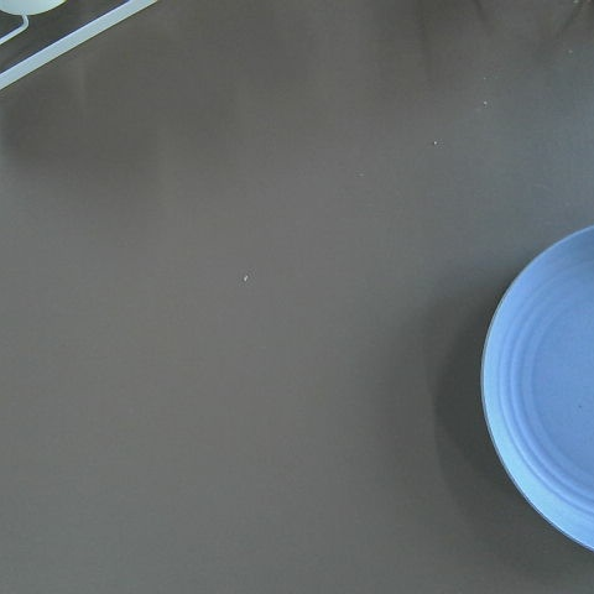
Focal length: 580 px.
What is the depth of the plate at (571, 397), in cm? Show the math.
Real size ≈ 18.7 cm
Edge pixels: (556, 243), (556, 527)
Size in the image = 527 - 243 = 284 px
Depth = focal length × real size / size in the image = 580 × 18.7 / 284 = 38.2 cm
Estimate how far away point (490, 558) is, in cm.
38.9
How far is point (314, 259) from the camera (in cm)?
42.1
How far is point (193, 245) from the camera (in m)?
0.426
